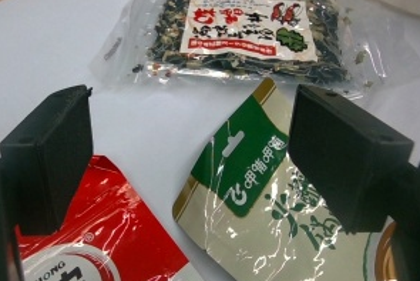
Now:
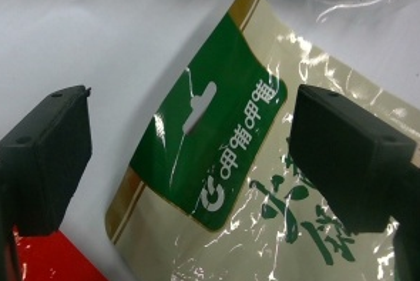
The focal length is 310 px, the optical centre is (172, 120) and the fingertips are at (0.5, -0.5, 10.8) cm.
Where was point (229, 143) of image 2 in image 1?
[251, 167]
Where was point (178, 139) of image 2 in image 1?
[220, 157]
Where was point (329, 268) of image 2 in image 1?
[317, 253]
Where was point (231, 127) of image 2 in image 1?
[253, 158]
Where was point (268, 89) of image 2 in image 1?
[279, 141]
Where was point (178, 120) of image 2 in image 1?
[220, 147]
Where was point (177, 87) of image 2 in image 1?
[221, 129]
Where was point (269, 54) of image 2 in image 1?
[281, 122]
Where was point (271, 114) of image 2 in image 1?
[281, 157]
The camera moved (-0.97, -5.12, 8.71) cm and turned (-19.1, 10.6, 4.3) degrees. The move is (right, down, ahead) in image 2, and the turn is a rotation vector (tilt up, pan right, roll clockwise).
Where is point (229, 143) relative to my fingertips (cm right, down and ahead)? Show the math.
In image 1: (251, 167)
Lens distortion: small
With the camera's turn undone = (251, 167) rotated by (19.1, -10.6, -4.3) degrees = (191, 59)
Disparity in y = 59 - 143 = -84 px
Pixels from centre = 59 - 120 = -61 px
Depth = (focal length * move down - pixels from centre * move ahead) / disparity = (310 * (-5.12) - (-61) * 8.71) / (-84) = (-1587.2 - (-531.31)) / (-84) = -1055.89 / (-84) = 12.6 cm
Right of the camera = (x - centre x) * depth / focal length = (229 - 172) * 12.6 / 310 = 2.3 cm
Down from the camera = (y - centre y) * depth / focal length = (143 - 120) * 12.6 / 310 = 0.9 cm
Offset = (right, down, depth) - fingertips = (2.3, 0.9, 12.6) - (0.5, -0.5, 10.8) = (1.8, 1.4, 1.8) cm
Between the fingers? no
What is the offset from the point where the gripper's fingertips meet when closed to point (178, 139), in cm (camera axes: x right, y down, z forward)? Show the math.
In image 1: (220, 157)
Lens distortion: small
With the camera's turn undone = (220, 157) rotated by (19.1, -10.6, -4.3) degrees = (161, 51)
Disparity in y = 51 - 139 = -88 px
Pixels from centre = 51 - 120 = -69 px
Depth = (focal length * move down - pixels from centre * move ahead) / disparity = (310 * (-5.12) - (-69) * 8.71) / (-88) = (-1587.2 - (-600.99)) / (-88) = -986.21 / (-88) = 11.2 cm
Right of the camera = (x - centre x) * depth / focal length = (178 - 172) * 11.2 / 310 = 0.2 cm
Down from the camera = (y - centre y) * depth / focal length = (139 - 120) * 11.2 / 310 = 0.7 cm
Offset = (right, down, depth) - fingertips = (0.2, 0.7, 11.2) - (0.5, -0.5, 10.8) = (-0.3, 1.2, 0.4) cm
Between the fingers? maybe
